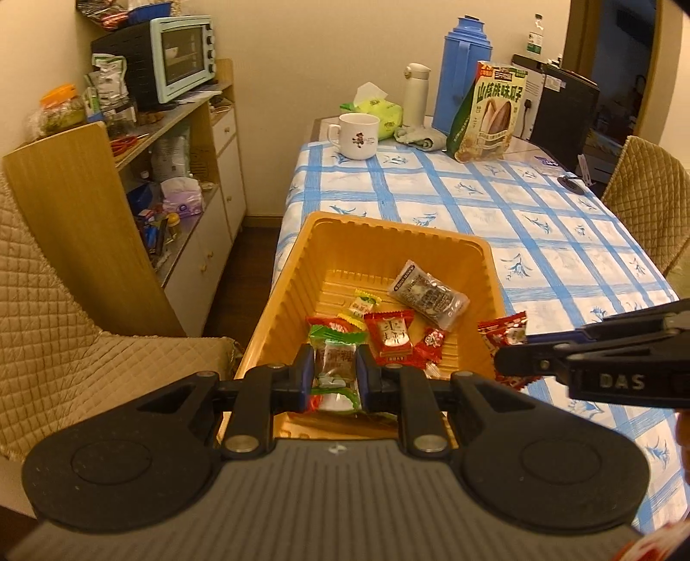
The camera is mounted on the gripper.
> Calculate the distance from the small yellow candy at pixel (361, 304) to the table at pixel (539, 216).
Approximately 438 millimeters
> What is the true 3D distance from the blue flask at pixel (459, 74) to the shelf at pixel (190, 143)?
Approximately 940 millimeters
> What distance is the small yellow candy at pixel (361, 304) from the camera at?
Approximately 339 millimeters
> How long would a straight line from the little green oven at pixel (181, 58) to the padded chair at pixel (65, 337) be?
Approximately 947 millimeters
